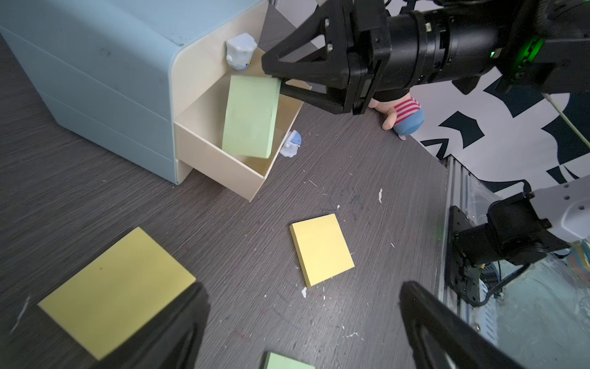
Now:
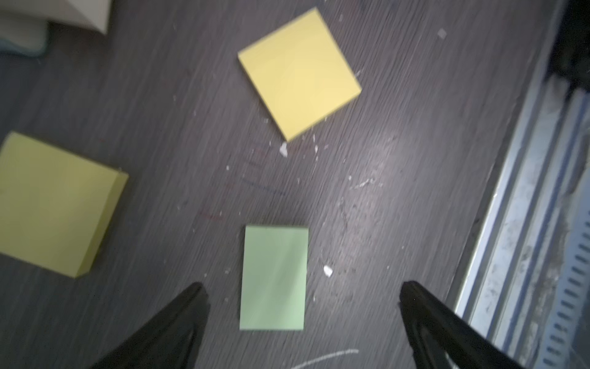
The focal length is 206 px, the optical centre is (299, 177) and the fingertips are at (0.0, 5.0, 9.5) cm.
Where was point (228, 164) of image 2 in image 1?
[266, 293]
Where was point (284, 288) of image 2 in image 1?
out of view
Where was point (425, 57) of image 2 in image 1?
[385, 255]
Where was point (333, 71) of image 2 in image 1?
[340, 250]
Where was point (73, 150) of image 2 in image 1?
[166, 249]
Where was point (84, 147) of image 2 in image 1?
[174, 250]
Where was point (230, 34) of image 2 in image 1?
[286, 209]
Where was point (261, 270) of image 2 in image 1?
out of view
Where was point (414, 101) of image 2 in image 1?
[380, 280]
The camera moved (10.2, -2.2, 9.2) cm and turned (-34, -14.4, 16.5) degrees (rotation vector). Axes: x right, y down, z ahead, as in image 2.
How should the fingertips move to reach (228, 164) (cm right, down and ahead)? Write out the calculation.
Same point in image 1: (266, 293)
Lens distortion: small
Corrected for the turn = (266, 293) rotated by (34, 14.4, -16.5) degrees = (333, 158)
Disparity in x = 333 − 228 = 105 px
Pixels from centre = 333 − 299 = 34 px
Depth = (focal length × move right − pixels from centre × move ahead) / disparity = (206 × 10.2 − 34 × 9.2) / 105 = (2101.2 − 312.8) / 105 = 1788.4 / 105 = 17.0 cm
Right of the camera = (x − centre x) × depth / focal length = (228 − 299) × 17.0 / 206 = -5.9 cm
Down from the camera = (y − centre y) × depth / focal length = (164 − 177) × 17.0 / 206 = -1.1 cm
Offset = (right, down, depth) − fingertips = (-5.9, -1.1, 17.0) − (0.0, 5.0, 9.5) = (-5.9, -6.1, 7.5) cm
Would closing now pinch that exact spot? no
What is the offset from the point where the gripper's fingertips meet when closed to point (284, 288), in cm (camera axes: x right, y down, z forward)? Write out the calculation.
Same point in image 1: out of view, so can't triangulate
Depth ≈ 16.7 cm
Right of the camera ≈ -1.2 cm
Down from the camera ≈ 8.4 cm
Offset = (right, down, depth) − fingertips = (-1.2, 8.4, 16.7) − (0.0, 5.0, 9.5) = (-1.2, 3.4, 7.2) cm
Would closing now pinch that exact spot? no
